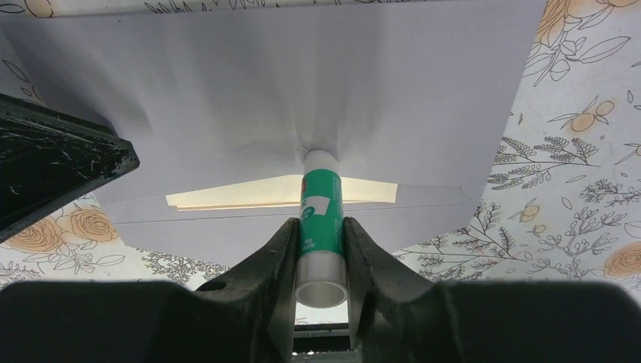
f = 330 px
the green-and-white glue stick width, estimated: 1.7 cm
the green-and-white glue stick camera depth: 11.4 cm
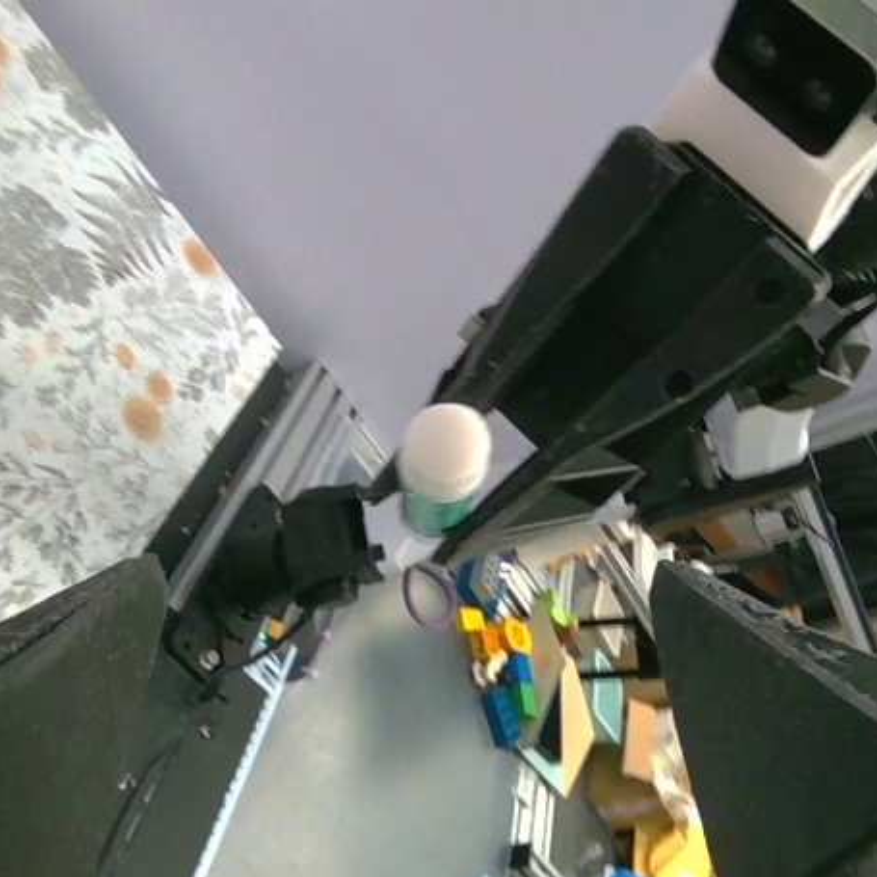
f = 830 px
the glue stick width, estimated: 1.9 cm
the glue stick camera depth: 17.2 cm
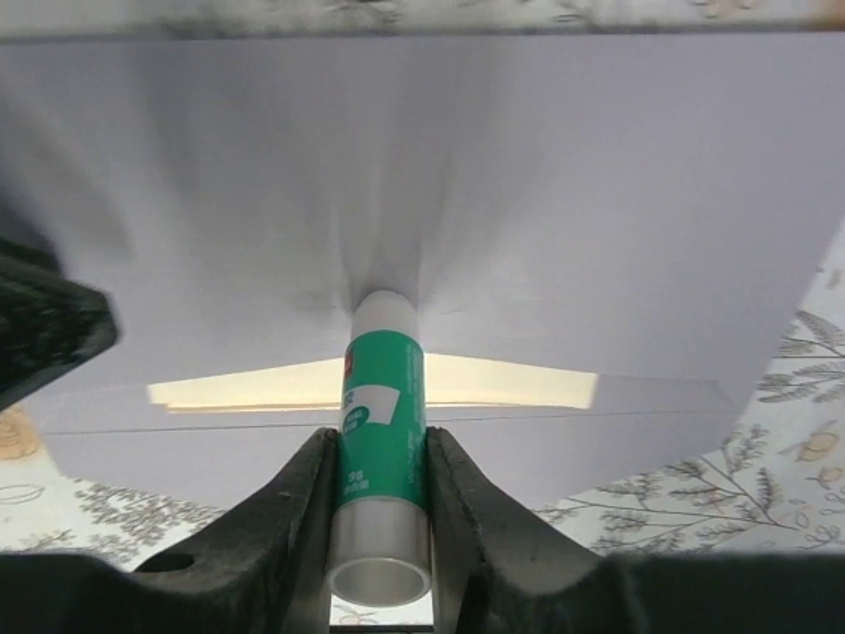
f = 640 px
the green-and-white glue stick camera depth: 11.4 cm
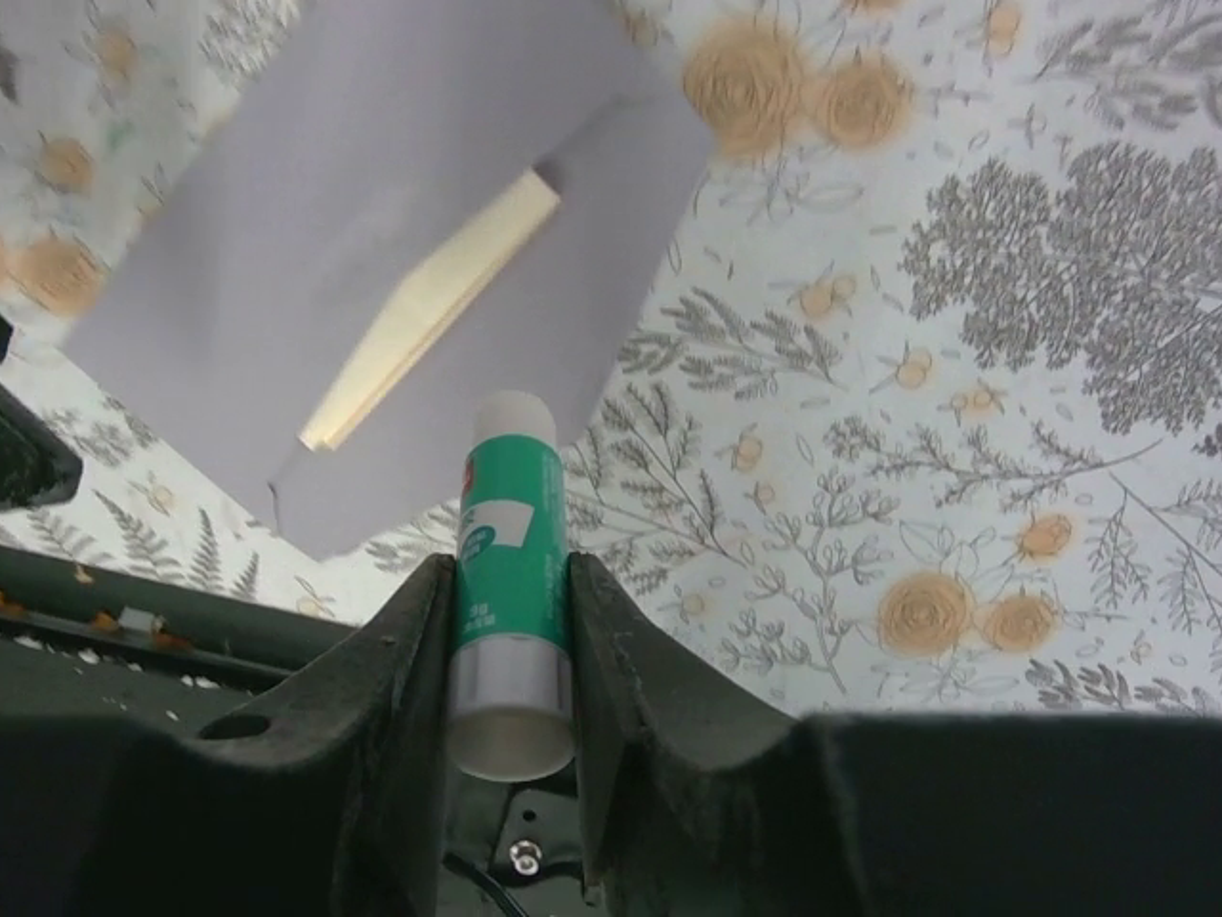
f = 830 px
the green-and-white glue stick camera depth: 11.5 cm
